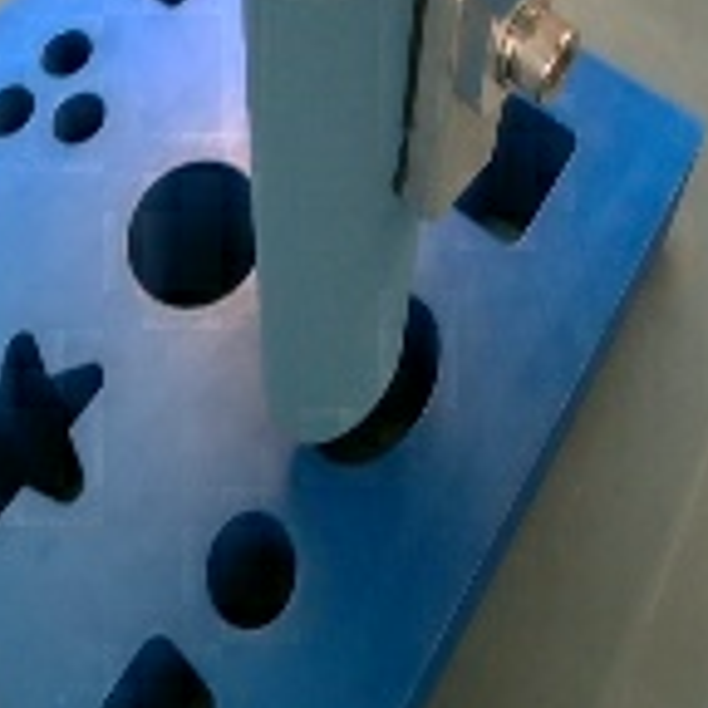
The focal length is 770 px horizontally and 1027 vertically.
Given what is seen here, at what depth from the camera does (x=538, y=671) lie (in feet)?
0.760

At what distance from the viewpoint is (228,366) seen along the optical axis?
21.6 centimetres

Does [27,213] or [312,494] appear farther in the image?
[27,213]

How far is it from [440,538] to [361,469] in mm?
24

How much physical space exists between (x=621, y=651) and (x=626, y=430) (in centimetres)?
5.5

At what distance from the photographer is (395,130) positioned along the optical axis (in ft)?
0.434

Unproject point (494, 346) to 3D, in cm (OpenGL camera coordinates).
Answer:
(3.9, 0.2, -21.6)

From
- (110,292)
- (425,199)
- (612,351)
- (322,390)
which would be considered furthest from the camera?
(612,351)

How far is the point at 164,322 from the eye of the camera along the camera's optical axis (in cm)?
22.2

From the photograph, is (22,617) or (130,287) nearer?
(22,617)

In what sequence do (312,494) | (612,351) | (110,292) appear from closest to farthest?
(312,494) → (110,292) → (612,351)

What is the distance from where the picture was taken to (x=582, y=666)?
232mm

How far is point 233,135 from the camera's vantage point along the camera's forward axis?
0.249 meters

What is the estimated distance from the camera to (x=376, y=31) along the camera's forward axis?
0.371 feet

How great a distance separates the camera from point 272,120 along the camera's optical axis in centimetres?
13.0

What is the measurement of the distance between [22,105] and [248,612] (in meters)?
0.156

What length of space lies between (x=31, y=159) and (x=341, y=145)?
0.160 m

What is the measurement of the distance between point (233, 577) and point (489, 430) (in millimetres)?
74

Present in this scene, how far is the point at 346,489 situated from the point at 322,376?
3.8 cm

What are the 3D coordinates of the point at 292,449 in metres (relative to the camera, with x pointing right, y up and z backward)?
(-0.016, -0.019, -0.206)

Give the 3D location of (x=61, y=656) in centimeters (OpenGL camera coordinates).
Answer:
(-7.0, -5.4, -18.7)

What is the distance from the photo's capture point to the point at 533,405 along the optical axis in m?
0.209

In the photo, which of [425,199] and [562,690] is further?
[562,690]
